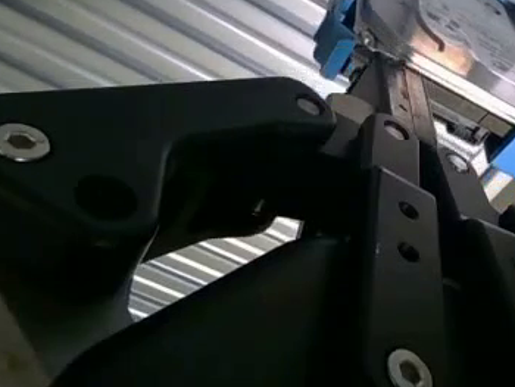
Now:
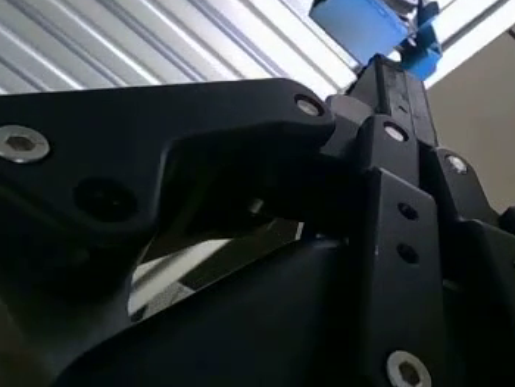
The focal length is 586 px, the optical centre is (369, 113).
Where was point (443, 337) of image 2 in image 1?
on the gripper
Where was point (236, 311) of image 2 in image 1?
on the gripper
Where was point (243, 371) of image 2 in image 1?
on the gripper
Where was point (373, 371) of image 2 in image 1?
on the gripper
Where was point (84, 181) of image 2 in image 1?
on the gripper
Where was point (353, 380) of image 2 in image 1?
on the gripper
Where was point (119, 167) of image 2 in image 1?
on the gripper
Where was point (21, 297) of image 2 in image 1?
on the gripper
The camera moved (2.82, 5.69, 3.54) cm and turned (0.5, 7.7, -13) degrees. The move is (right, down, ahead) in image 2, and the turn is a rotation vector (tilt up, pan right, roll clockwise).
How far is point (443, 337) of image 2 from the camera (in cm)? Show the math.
Match in image 1: it moves with the camera, so can't triangulate
Depth ≈ 7.3 cm
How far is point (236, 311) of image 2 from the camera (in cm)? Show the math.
Match in image 1: it moves with the camera, so can't triangulate
Depth ≈ 7.2 cm
